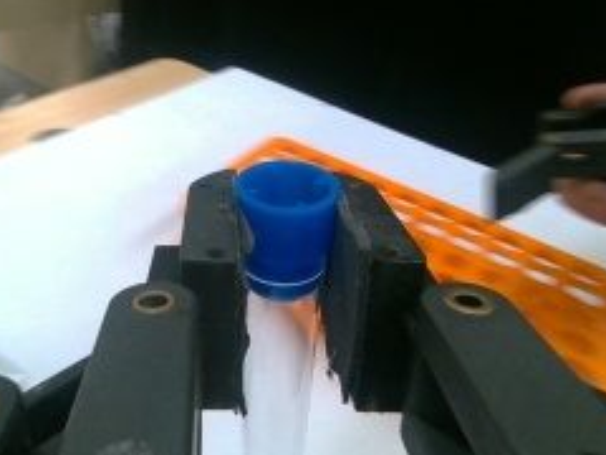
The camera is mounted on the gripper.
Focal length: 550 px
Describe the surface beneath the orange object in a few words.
a white tabletop or sheet
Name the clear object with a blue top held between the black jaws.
a capped plastic tube
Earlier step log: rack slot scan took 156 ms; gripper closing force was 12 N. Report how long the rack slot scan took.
156 ms
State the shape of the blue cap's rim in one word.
round
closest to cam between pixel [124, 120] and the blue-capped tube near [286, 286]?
blue-capped tube near [286, 286]
